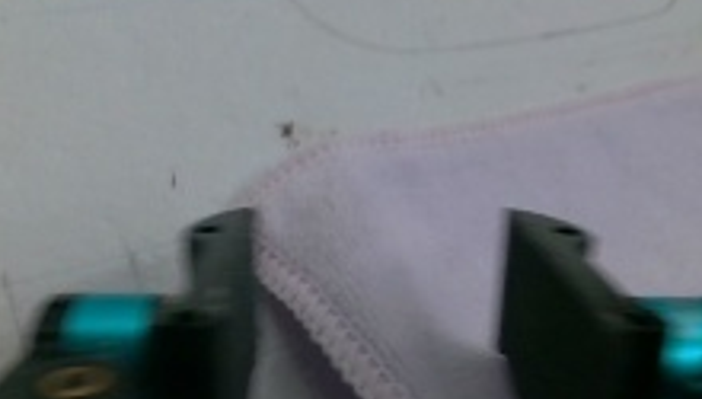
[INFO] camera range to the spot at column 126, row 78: 135 millimeters
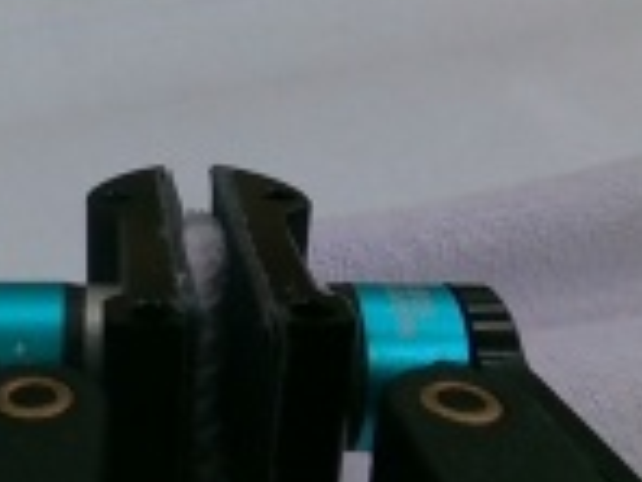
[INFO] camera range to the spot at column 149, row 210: 97 millimeters
